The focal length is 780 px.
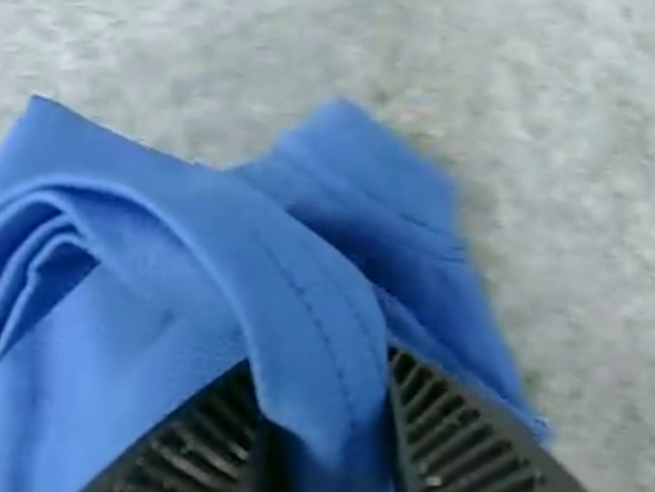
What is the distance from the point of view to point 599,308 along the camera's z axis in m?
0.248

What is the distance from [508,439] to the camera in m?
0.098

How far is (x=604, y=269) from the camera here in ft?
0.820

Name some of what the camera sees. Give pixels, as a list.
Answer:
- blue shirt (95, 381)

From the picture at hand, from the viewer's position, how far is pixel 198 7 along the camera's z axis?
0.244m

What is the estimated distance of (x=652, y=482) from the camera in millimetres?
241

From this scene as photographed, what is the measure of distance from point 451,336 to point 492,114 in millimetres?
79

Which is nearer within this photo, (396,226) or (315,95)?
(396,226)

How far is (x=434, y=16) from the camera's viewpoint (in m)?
0.255

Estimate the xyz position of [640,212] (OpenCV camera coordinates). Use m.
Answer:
(0.104, -0.011, 0.255)

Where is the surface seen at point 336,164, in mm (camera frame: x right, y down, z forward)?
(2, -22, 213)

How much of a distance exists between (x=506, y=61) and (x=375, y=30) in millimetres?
45

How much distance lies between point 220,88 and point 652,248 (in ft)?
0.488

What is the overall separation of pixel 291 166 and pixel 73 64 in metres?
0.077

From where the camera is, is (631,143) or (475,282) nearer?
(475,282)

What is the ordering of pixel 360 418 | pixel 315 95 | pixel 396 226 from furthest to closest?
pixel 315 95 → pixel 396 226 → pixel 360 418

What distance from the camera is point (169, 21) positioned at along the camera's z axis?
0.794 feet

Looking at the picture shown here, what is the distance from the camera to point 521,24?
259 millimetres
